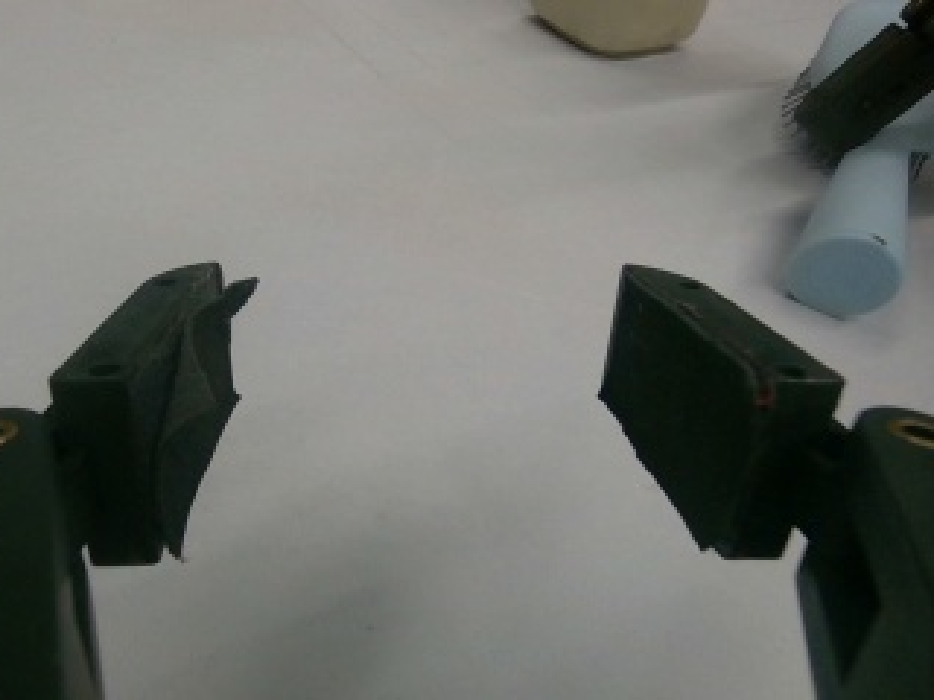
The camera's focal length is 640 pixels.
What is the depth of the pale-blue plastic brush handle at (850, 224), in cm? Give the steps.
Actual size ≈ 3.1 cm
Opposite edges: (816, 207), (907, 253)
Size in pixels = √((907 - 816)² + (253 - 207)²) = 102 px
Distance = focal length · actual size / size in pixels = 640 · 3.1 / 102 = 19.5 cm
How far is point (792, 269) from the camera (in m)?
0.21
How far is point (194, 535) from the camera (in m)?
0.14
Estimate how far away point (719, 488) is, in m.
0.08
